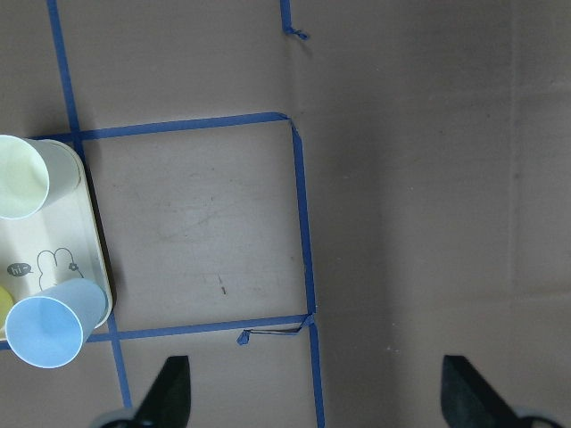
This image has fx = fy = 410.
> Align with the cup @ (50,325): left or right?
Easy: left.
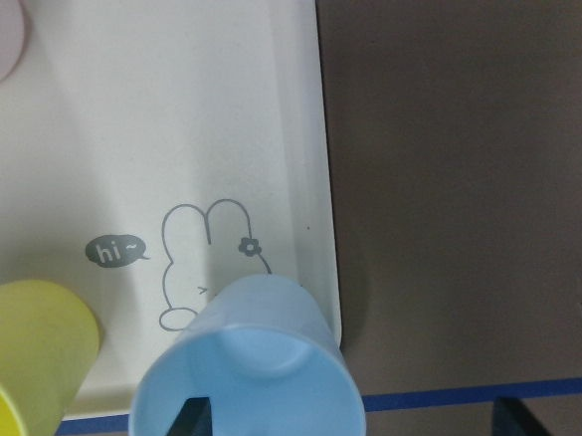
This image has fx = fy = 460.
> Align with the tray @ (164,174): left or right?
Easy: left.
